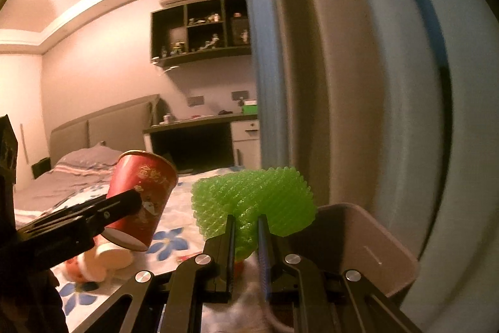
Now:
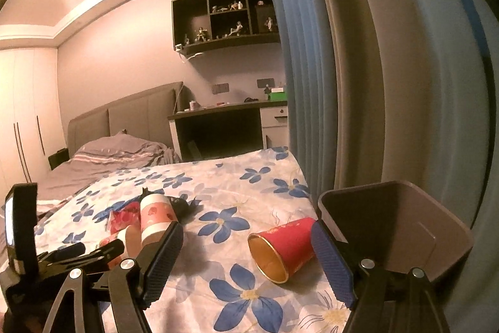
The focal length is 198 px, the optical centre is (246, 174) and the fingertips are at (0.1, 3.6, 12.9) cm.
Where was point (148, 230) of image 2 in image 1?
[102, 247]
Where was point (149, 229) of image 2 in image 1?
[103, 246]
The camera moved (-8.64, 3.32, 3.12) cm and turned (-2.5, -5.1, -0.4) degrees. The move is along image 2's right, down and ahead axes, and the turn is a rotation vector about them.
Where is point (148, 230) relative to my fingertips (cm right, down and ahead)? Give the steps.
Match in image 1: (102, 247)
Lens distortion: too large to triangulate
Depth by eye ≈ 23.8 cm
Right of the camera ≈ -13.4 cm
Down from the camera ≈ 7.7 cm
From the fingertips = (right, down, depth) - fingertips = (-13.4, 7.7, 23.8) - (0.1, 3.6, 12.9) = (-13.5, 4.1, 10.9) cm
Between the fingers? no
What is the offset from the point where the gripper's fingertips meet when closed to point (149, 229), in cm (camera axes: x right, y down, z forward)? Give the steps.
Match in image 1: (103, 246)
Lens distortion: too large to triangulate
Depth by eye ≈ 23.8 cm
Right of the camera ≈ -13.1 cm
Down from the camera ≈ 7.5 cm
From the fingertips = (right, down, depth) - fingertips = (-13.1, 7.5, 23.8) - (0.1, 3.6, 12.9) = (-13.2, 3.9, 10.9) cm
Between the fingers? no
